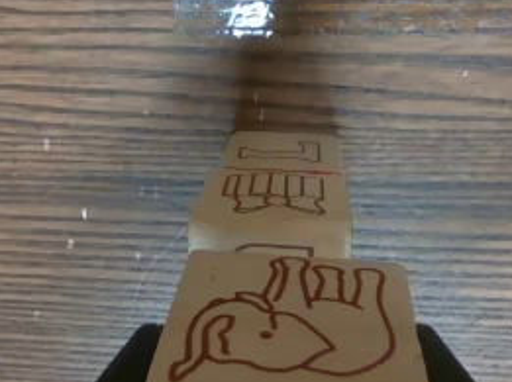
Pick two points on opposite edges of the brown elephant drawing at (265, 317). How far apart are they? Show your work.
Actual size ≈ 2.5 cm
Edges: (193, 320), (387, 314)
Size in pixels = sqrt((387 - 193)^2 + (320 - 314)^2) = 194 px
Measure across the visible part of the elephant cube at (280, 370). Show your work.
Actual size ≈ 3.3 cm
Edges: (152, 370), (424, 370)
Size in pixels = 424 - 152 = 272 px
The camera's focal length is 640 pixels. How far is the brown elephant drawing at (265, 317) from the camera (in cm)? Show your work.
Distance = focal length * actual size / size in pixels = 640 * 2.5 / 194 = 8.2 cm
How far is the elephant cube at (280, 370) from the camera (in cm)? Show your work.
Distance = focal length * actual size / size in pixels = 640 * 3.3 / 272 = 7.8 cm
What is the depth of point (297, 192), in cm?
12.9
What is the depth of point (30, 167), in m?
0.181
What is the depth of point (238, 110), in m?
0.173
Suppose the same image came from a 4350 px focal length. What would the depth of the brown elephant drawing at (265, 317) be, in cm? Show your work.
Distance = focal length * actual size / size in pixels = 4350 * 2.5 / 194 = 56.1 cm
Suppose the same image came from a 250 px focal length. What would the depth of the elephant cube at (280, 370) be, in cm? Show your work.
Distance = focal length * actual size / size in pixels = 250 * 3.3 / 272 = 3.0 cm
